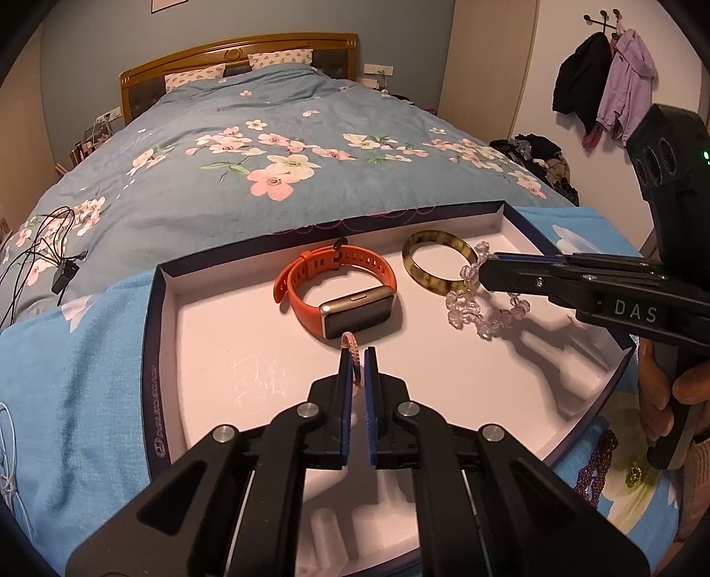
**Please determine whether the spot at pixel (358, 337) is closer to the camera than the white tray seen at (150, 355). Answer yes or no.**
no

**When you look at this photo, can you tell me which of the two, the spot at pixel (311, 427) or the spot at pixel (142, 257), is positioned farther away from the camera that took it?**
the spot at pixel (142, 257)

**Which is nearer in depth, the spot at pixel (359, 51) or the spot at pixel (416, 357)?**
the spot at pixel (416, 357)

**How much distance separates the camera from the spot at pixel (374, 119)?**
83 centimetres

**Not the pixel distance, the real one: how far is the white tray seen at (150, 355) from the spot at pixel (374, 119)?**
97 centimetres

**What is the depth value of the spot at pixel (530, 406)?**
13 centimetres

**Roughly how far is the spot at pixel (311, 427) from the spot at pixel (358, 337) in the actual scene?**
8 centimetres

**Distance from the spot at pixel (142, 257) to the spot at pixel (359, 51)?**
222 centimetres

